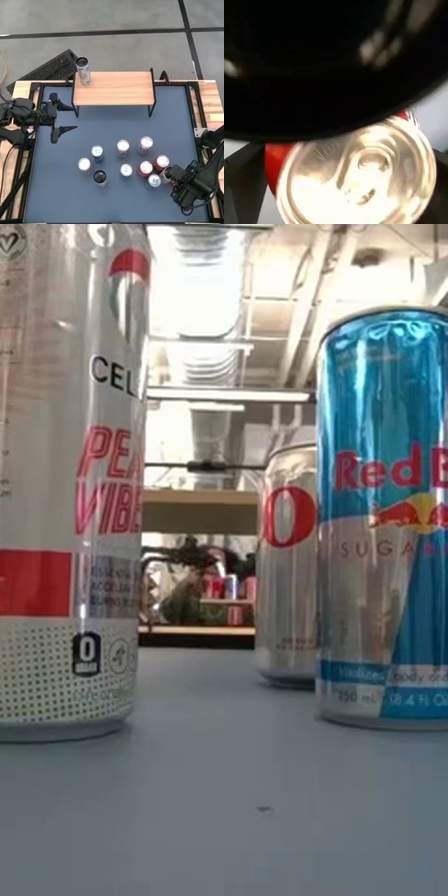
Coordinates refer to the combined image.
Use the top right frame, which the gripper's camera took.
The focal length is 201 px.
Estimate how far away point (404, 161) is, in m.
0.08
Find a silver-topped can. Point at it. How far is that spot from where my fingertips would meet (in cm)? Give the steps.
Where the fingertips would meet: at (341, 147), depth ≈ 10.9 cm
Silver-topped can: at (354, 174), depth ≈ 8.0 cm
Forward = object depth - fingertip depth = 8.0 - 10.9 = -2.9 cm
Right of the fingertips ≈ 0.2 cm
Down from the fingertips ≈ 0.6 cm
Distance = √(forward² + right² + down²) = √((-2.9)² + 0.2² + 0.6²) = 3.0 cm
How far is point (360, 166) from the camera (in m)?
0.08
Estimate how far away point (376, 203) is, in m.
0.08
